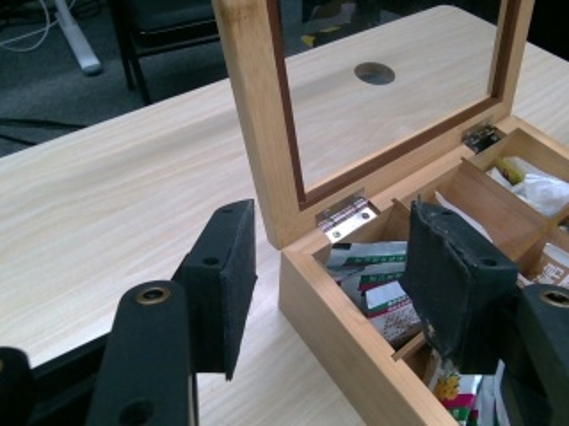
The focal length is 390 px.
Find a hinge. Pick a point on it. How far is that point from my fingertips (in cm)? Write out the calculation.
Where the fingertips would meet: pixel (333, 238), depth ≈ 11.4 cm
Hinge: pixel (349, 215), depth ≈ 23.3 cm
Forward = object depth − fingertip depth = 23.3 − 11.4 = 11.9 cm
Right of the fingertips ≈ 2.0 cm
Down from the fingertips ≈ -0.6 cm
Total distance = √(forward² + right² + down²) = √(11.9² + 2.0² + (-0.6)²) = 12.1 cm
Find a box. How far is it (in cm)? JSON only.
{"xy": [329, 199], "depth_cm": 22.4}
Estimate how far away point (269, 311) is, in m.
0.271
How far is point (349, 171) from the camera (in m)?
0.230
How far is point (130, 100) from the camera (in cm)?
139.7
